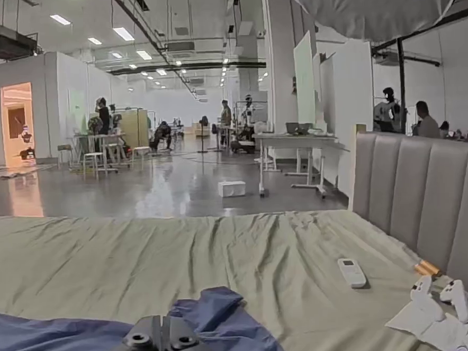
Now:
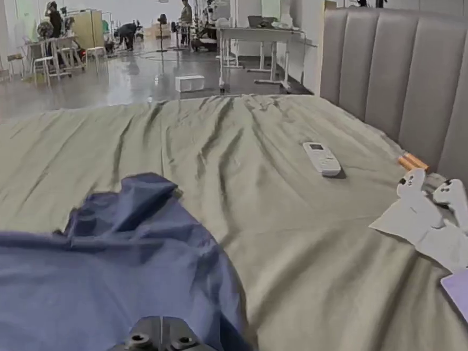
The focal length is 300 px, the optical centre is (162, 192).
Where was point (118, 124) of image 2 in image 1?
[184, 239]
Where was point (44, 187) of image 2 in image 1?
[134, 290]
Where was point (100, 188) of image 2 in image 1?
[182, 295]
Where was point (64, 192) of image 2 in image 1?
[153, 296]
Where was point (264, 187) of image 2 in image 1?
[307, 299]
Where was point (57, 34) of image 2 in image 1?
[106, 130]
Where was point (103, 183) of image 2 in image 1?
[184, 291]
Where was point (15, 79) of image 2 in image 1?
[63, 168]
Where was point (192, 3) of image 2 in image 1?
[232, 105]
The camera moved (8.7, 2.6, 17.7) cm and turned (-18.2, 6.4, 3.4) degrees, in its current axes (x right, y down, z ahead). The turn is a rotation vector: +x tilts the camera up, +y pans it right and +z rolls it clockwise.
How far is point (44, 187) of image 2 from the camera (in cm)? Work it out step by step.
Same point in image 1: (134, 290)
Lens distortion: too large to triangulate
Depth by eye ≈ 55.2 cm
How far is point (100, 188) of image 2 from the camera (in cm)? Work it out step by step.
Same point in image 1: (182, 295)
Lens distortion: too large to triangulate
Depth by eye ≈ 53.8 cm
